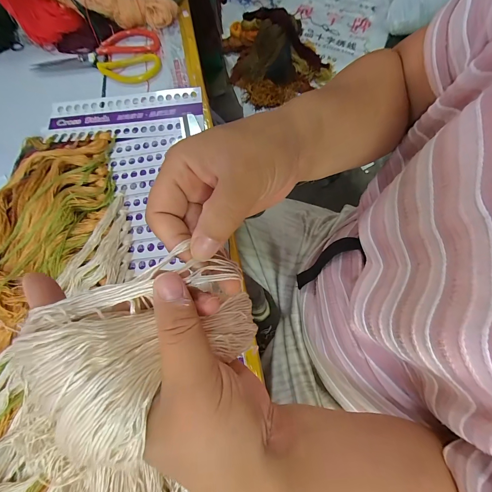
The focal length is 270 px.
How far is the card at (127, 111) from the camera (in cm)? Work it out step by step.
Edges: (48, 126), (204, 108)
Real size across the line of sight ≈ 24.8 cm
Size in the image = √((204 − 48)² + (126 − 108)²) = 157 px
Depth = focal length × real size ÷ size in the image = 270 × 24.8 ÷ 157 = 42.6 cm
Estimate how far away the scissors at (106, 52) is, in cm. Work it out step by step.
Edges: (34, 66), (160, 41)
Real size across the line of sight ≈ 21.7 cm
Size in the image = √((160 − 34)² + (66 − 41)²) = 128 px
Depth = focal length × real size ÷ size in the image = 270 × 21.7 ÷ 128 = 45.8 cm
